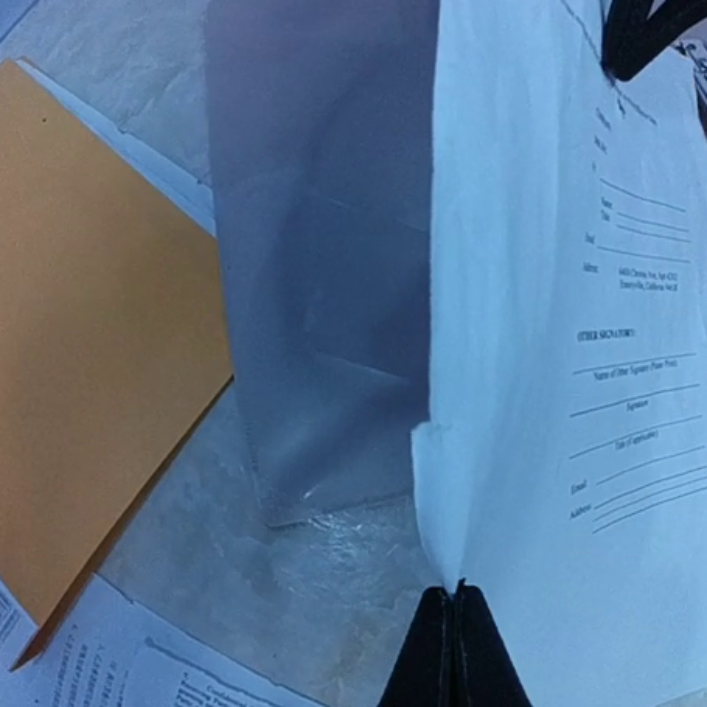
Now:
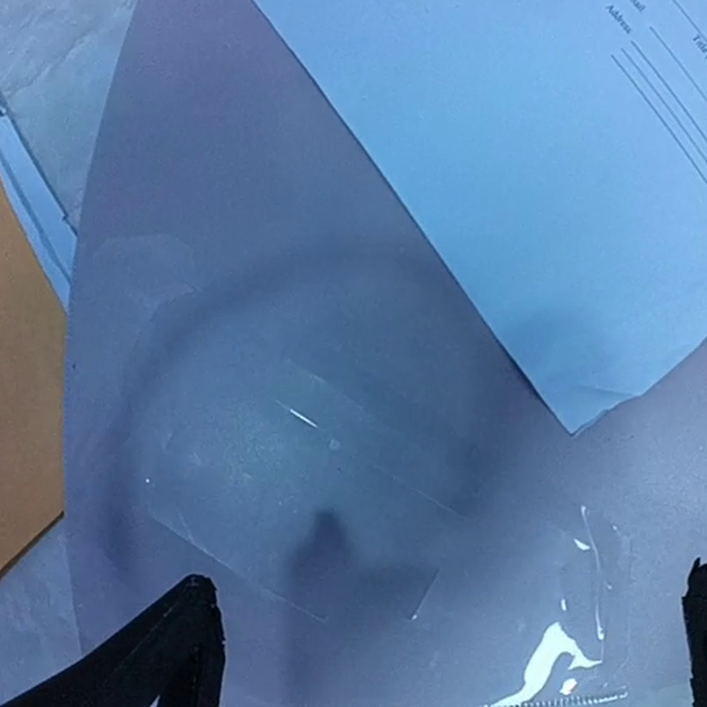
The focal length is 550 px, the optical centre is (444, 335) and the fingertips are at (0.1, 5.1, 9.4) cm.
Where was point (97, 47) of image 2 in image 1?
[189, 79]
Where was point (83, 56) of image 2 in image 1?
[179, 87]
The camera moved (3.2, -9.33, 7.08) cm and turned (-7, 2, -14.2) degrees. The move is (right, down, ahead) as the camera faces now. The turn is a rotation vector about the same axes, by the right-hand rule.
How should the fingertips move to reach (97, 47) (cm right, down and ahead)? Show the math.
In image 1: (189, 79)
Lens distortion: too large to triangulate
Depth by eye ≈ 17.4 cm
Right of the camera ≈ -14.4 cm
Down from the camera ≈ -11.9 cm
From the fingertips = (right, down, depth) - fingertips = (-14.4, -11.9, 17.4) - (0.1, 5.1, 9.4) = (-14.5, -17.0, 8.0) cm
Is that point where the fingertips would close? no
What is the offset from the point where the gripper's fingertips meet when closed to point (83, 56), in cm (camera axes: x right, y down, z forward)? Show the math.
In image 1: (179, 87)
Lens distortion: too large to triangulate
Depth by eye ≈ 17.3 cm
Right of the camera ≈ -15.0 cm
Down from the camera ≈ -11.6 cm
From the fingertips = (right, down, depth) - fingertips = (-15.0, -11.6, 17.3) - (0.1, 5.1, 9.4) = (-15.1, -16.7, 7.9) cm
Is that point where the fingertips would close? no
